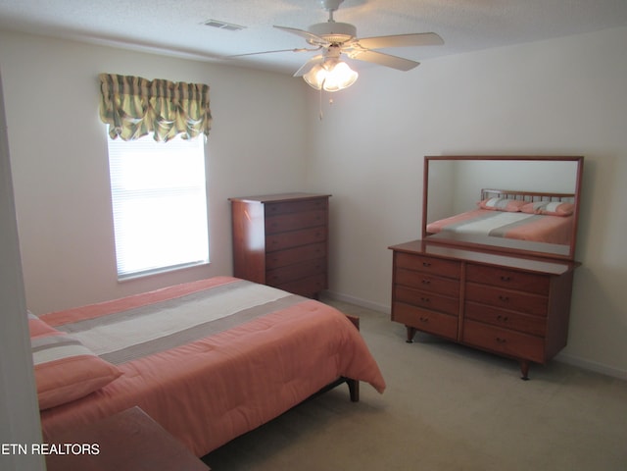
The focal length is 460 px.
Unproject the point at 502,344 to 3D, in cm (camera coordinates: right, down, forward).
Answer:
(136, 79, 329)

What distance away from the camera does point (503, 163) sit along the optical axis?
11.8 ft

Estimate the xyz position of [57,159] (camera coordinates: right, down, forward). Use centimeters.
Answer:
(-186, -55, 332)

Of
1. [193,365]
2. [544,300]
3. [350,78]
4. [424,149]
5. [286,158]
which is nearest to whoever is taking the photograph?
[193,365]

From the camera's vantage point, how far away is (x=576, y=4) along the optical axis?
2516mm

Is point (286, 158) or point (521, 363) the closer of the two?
point (521, 363)

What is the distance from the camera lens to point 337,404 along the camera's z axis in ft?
9.52

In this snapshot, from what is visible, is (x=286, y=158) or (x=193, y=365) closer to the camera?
(x=193, y=365)

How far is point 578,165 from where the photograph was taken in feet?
10.5

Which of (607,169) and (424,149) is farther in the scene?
(424,149)

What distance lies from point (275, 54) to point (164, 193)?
1.52m

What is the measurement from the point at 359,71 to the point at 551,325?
288cm

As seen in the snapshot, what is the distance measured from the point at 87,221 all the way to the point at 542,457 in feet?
11.1

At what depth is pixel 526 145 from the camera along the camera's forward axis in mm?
3527

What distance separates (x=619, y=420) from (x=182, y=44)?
391 centimetres

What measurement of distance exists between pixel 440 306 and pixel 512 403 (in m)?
0.90

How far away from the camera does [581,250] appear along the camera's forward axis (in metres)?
3.34

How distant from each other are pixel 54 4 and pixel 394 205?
308cm

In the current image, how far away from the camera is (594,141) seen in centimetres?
321

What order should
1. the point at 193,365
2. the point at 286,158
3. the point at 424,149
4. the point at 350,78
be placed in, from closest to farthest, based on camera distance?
the point at 193,365, the point at 350,78, the point at 424,149, the point at 286,158

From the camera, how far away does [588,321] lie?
3.35m

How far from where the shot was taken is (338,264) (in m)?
4.98

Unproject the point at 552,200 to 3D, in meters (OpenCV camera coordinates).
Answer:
(1.77, -0.26, 3.38)
